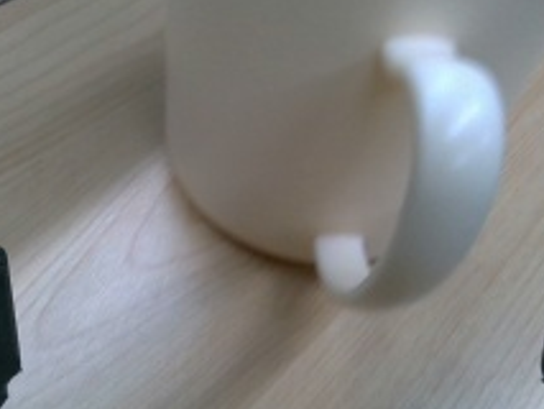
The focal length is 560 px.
Operator: Say how far the mug at (282, 70) is from pixel (509, 172).
Robot: 0.106 metres
Operator: Say how far pixel (218, 52) is from pixel (93, 364).
Robot: 0.076 metres
Operator: Say how far pixel (415, 203) is from pixel (231, 192).
Robot: 0.058 metres
Operator: Say how far pixel (397, 146) is from pixel (241, 205).
Robot: 0.042 metres
Operator: Need depth of the mug at (282, 70) from the camera.
Robot: 0.105 metres
Operator: Give the depth of pixel (397, 146) relative to the camera.
Robot: 0.112 metres
Operator: Along the viewing direction, how far away is pixel (415, 203)?
Robot: 0.088 metres
Operator: Estimate depth: pixel (93, 364).
Robot: 0.126 metres
